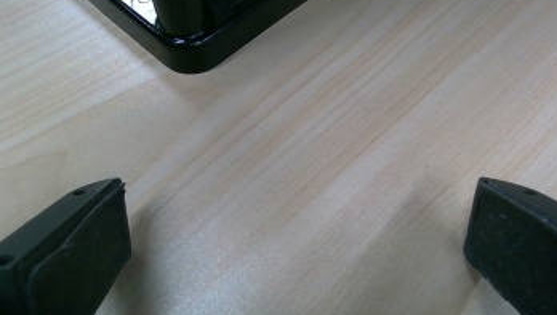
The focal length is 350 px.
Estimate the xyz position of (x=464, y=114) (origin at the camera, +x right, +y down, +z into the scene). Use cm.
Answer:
(6.4, -1.5, 12.2)

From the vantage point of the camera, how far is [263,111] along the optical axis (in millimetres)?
118

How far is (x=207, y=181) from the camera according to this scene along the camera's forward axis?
105mm

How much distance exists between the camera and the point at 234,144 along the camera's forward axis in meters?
0.111

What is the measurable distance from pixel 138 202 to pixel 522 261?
0.314ft

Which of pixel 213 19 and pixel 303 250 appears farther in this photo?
pixel 213 19

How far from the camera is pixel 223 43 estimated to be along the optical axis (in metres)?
0.122

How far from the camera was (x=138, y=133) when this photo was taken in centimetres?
11.1

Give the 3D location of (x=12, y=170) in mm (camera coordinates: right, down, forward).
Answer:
(-83, 4, 103)

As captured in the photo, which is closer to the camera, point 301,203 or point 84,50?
point 301,203

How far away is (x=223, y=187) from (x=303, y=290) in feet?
0.122

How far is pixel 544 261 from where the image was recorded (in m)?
0.067

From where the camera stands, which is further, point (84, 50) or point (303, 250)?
point (84, 50)

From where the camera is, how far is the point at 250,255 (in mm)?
95

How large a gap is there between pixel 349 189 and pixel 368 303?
0.032 metres

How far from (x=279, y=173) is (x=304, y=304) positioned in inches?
1.51

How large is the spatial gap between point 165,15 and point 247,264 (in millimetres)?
80

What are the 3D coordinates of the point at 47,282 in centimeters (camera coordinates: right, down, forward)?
(-3.8, 2.1, 5.5)

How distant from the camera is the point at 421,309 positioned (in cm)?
9.1

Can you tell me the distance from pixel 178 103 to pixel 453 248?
0.097m

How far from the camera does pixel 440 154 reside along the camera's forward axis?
0.114 meters
